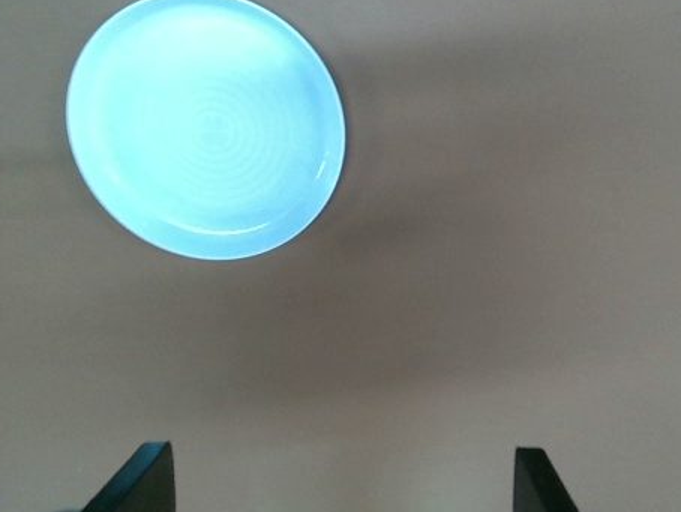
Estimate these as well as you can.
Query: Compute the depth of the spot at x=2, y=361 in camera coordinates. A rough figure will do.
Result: 50 centimeters
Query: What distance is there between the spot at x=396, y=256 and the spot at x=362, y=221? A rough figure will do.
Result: 4 centimeters
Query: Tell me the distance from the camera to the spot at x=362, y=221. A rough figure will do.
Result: 45 centimeters
